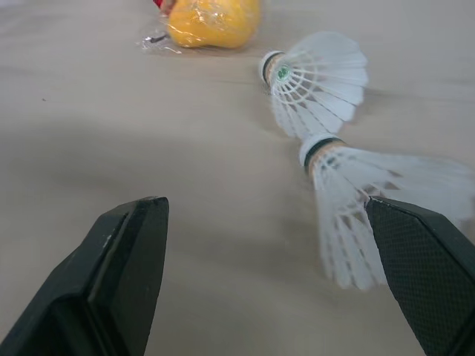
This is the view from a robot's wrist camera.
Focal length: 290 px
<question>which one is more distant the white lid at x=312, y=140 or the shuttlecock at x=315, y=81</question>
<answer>shuttlecock</answer>
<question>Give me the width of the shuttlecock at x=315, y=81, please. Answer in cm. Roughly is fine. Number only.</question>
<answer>6</answer>
